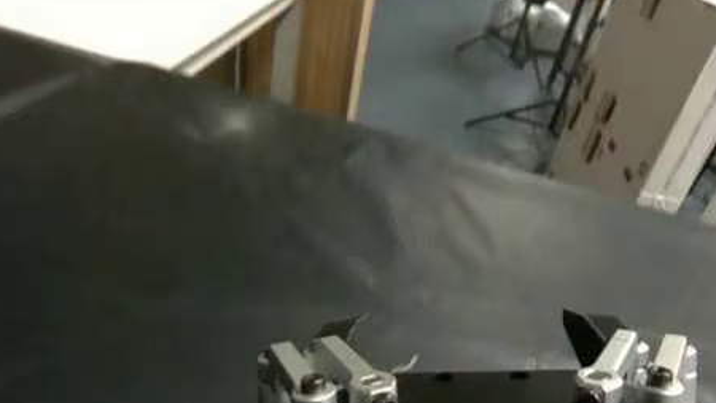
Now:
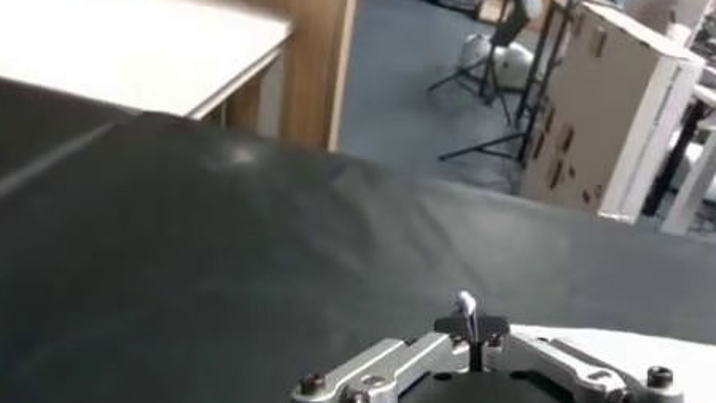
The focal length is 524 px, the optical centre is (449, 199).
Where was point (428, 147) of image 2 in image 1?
[454, 111]
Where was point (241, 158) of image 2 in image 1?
[233, 125]
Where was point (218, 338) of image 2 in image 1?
[171, 393]
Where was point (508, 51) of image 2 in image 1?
[543, 11]
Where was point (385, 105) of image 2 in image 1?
[412, 65]
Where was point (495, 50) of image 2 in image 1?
[529, 9]
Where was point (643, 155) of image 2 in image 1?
[698, 130]
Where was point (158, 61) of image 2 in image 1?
[149, 1]
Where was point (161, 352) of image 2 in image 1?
out of view
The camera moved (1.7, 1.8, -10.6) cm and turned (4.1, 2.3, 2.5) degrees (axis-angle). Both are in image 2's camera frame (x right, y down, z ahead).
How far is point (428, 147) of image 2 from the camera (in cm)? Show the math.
In image 1: (454, 111)
Lens distortion: small
With the camera's turn undone = (454, 111) rotated by (-4.1, -2.3, -2.5) degrees = (430, 149)
Parallax in x = 430 − 428 = 2 px, too small to triangulate
Depth ≈ 261.7 cm
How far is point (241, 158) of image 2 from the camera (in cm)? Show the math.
In image 1: (233, 125)
Lens distortion: small
With the camera's turn undone = (233, 125) rotated by (-4.1, -2.3, -2.5) degrees = (207, 172)
Parallax in x = 207 − 241 = -34 px
Pixels from centre = 207 − 449 = -242 px
Depth = (focal length × move right − pixels from centre × move ahead) ÷ parallax = (524 × 1.7 − (-242) × (-10.6)) ÷ (-34) = (890.8 − 2565.2) ÷ (-34) = -1674.4 ÷ (-34) = 49.2 cm
